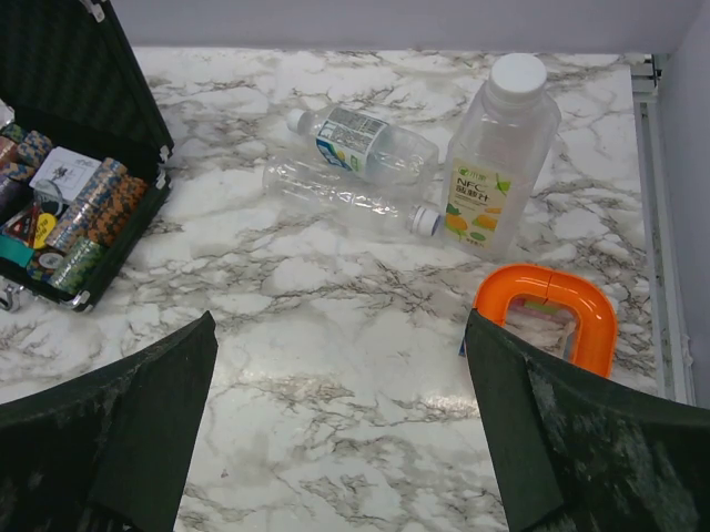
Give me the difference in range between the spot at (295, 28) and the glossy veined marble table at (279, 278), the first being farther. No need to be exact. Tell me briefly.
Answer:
The gap is 13 cm.
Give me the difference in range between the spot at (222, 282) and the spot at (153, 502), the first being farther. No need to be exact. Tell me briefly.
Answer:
The gap is 43 cm.
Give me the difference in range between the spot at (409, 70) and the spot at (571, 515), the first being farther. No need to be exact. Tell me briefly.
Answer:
The gap is 55 cm.
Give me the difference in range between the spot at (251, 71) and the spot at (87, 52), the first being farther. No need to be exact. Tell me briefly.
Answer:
The gap is 20 cm.
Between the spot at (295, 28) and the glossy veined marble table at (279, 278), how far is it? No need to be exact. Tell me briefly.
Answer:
~39 cm
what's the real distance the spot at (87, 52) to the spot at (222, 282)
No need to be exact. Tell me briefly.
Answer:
Looks like 29 cm.
